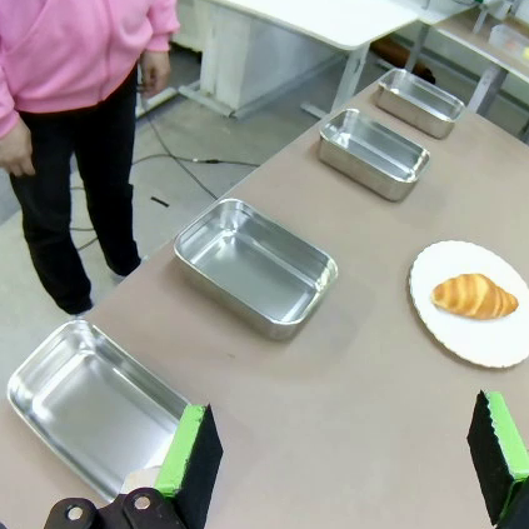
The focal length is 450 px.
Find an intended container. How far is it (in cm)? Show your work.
Position in the image: (253, 261)
Edge pixels: (194, 221), (315, 309)
Apparent size = √((315 − 194)² + (309 − 221)²) = 150 px
Actual size ≈ 18.6 cm
Distance from the camera = focal length × actual size / apparent size = 450 × 18.6 / 150 = 55.8 cm
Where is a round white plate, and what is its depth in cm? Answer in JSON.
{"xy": [479, 350], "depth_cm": 59.7}
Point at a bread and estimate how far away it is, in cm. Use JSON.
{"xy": [474, 295], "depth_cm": 61.1}
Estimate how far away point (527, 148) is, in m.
0.997
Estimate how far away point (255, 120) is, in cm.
223.0
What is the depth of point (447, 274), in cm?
66.7
